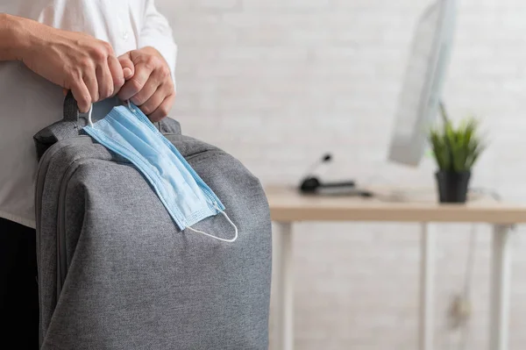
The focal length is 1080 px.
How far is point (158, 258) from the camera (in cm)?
135.1
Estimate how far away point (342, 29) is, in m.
3.749
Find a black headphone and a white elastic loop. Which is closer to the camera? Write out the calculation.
Black headphone: pixel (318, 185), depth ~ 287.6 cm
White elastic loop: pixel (216, 237), depth ~ 144.1 cm
Depths: 144.1 < 287.6
Closer: white elastic loop
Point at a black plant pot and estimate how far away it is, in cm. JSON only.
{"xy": [452, 186], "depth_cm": 245.6}
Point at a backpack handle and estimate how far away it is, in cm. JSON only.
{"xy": [76, 117], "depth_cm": 145.2}
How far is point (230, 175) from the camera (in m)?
1.561
